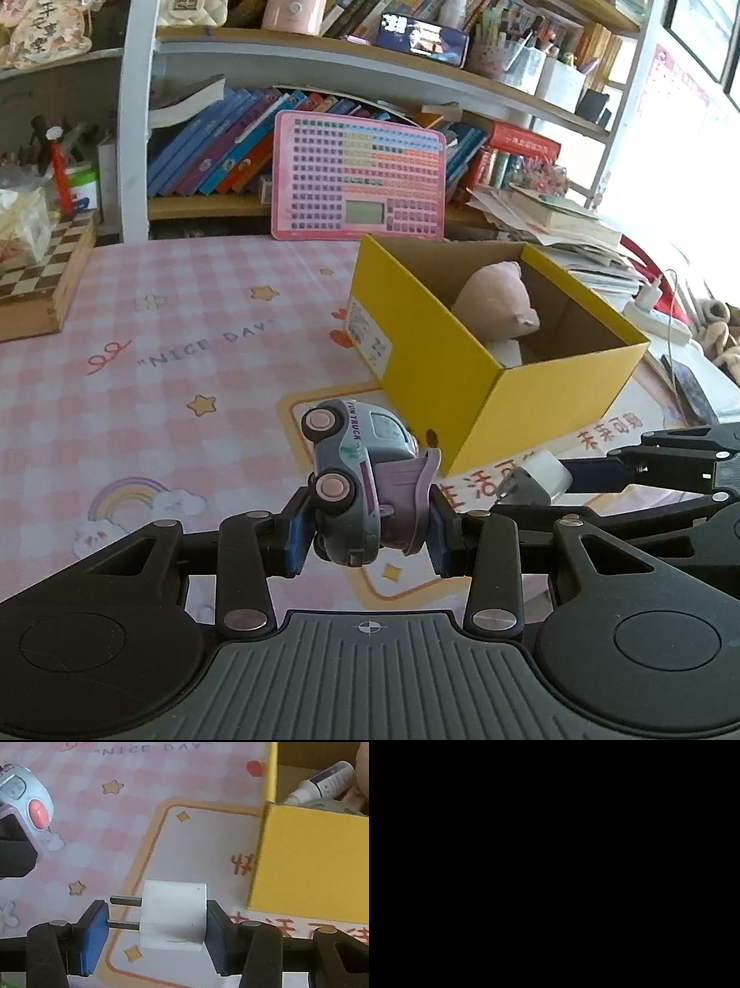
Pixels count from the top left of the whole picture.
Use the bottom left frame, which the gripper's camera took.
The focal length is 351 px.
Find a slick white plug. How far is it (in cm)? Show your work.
Position in the image: (173, 916)
Endpoints: (156, 949), (159, 881)
Size in the image = √((159 − 156)² + (949 − 881)²) = 68 px
True size ≈ 2.7 cm
Distance from the camera = focal length × true size ÷ size in the image = 351 × 2.7 ÷ 68 = 13.9 cm
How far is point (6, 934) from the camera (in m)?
0.282
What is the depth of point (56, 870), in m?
0.331
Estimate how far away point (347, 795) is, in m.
0.339
